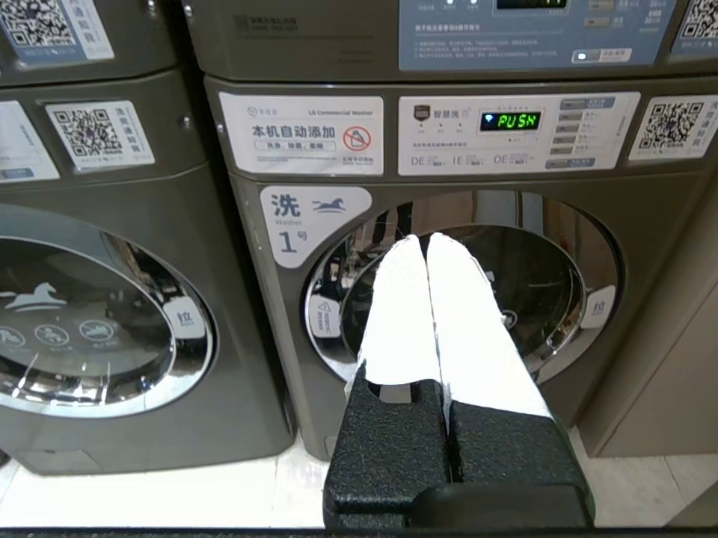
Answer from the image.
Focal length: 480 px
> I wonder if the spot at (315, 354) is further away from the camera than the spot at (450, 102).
yes
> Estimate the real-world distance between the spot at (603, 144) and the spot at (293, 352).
61.2 centimeters
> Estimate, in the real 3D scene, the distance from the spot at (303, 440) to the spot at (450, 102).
99.4 centimeters
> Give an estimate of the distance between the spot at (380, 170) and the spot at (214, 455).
90.5 centimeters
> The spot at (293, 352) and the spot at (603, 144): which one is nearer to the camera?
the spot at (603, 144)
